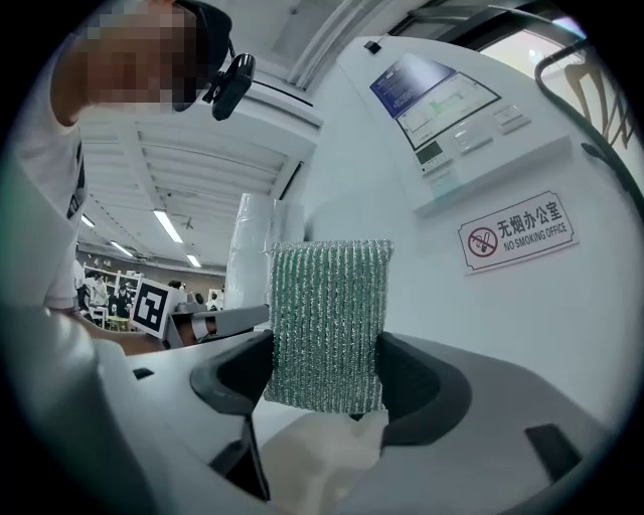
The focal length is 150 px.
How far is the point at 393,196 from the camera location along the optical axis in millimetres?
451

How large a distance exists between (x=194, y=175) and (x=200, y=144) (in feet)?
1.64

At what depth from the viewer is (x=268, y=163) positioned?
1.50 metres

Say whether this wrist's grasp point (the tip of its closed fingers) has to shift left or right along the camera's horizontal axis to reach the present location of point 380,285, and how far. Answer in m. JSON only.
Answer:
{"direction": "right", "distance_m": 0.039}

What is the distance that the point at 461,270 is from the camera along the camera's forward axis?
0.27 metres

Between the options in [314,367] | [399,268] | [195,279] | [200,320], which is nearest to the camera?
[314,367]

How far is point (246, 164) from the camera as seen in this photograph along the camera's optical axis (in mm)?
1466

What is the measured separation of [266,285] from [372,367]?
2.069 ft

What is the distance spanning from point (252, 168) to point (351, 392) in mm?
2044

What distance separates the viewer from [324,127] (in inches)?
41.88

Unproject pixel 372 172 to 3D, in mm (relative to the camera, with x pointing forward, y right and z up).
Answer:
(543, 193, 341)

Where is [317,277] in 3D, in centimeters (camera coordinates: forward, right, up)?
(8.9, -0.4, -1.1)

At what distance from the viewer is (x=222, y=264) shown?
449.0 centimetres

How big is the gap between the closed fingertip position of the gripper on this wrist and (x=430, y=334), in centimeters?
34.6

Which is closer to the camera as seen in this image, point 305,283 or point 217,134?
point 305,283

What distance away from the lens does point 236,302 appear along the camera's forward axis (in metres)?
0.56

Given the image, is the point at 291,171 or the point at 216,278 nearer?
the point at 291,171

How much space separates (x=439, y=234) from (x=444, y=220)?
38mm

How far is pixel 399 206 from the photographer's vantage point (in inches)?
16.88

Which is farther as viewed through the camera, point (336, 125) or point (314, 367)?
point (336, 125)

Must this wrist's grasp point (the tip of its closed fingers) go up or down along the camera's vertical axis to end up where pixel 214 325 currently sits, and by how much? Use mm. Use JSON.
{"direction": "down", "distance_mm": 27}

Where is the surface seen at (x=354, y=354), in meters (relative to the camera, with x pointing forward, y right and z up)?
(0.081, 0.018, -0.058)

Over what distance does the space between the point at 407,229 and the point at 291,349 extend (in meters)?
0.43

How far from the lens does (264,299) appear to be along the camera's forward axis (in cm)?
61.9

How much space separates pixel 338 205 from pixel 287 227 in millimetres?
288

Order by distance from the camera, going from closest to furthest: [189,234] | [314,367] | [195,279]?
[314,367] → [189,234] → [195,279]

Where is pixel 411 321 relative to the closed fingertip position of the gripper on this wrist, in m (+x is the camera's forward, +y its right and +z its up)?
(0.242, 0.233, -0.112)
